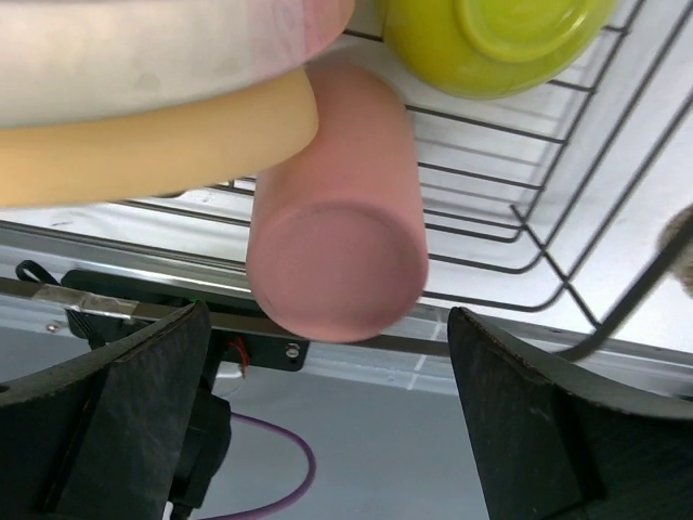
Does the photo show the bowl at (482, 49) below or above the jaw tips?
above
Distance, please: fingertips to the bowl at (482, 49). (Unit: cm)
approx. 11.9 cm
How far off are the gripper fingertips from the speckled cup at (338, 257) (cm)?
approx. 2.5 cm
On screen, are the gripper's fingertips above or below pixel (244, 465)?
above
